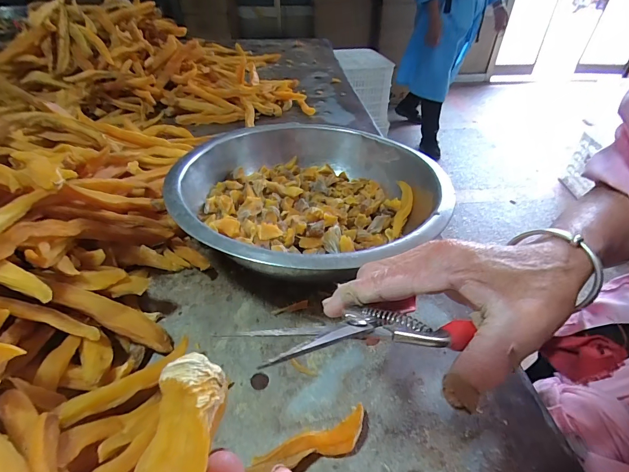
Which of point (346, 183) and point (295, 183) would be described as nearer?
point (295, 183)

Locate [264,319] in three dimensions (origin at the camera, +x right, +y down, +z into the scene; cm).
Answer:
(-4.8, 7.9, 33.0)

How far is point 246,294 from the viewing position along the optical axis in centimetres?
34.8

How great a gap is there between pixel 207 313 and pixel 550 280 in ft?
0.91

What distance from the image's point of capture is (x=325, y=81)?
938 millimetres

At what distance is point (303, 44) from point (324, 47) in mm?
85

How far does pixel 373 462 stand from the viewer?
0.782ft

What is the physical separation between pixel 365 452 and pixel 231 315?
16.3cm

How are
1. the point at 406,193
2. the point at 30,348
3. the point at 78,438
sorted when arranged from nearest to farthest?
the point at 78,438, the point at 30,348, the point at 406,193

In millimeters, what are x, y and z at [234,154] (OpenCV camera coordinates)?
(-105, -107, 457)

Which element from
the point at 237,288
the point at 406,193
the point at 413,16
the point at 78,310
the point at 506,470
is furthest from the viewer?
the point at 413,16

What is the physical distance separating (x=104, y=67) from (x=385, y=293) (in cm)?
77.7

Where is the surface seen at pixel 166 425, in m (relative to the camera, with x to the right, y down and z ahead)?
(-0.042, 0.053, 0.097)

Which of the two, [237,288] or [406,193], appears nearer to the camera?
[237,288]

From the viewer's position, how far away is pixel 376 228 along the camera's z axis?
1.280ft

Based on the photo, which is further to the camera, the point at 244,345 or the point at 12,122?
the point at 12,122

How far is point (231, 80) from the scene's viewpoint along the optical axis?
0.82m

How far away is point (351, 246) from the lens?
34.8 centimetres

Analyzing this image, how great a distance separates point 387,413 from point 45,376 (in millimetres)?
249

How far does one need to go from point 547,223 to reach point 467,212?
0.39m

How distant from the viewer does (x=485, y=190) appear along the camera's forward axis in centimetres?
203.1

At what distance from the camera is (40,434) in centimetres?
18.9

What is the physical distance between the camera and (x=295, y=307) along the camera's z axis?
0.33 meters
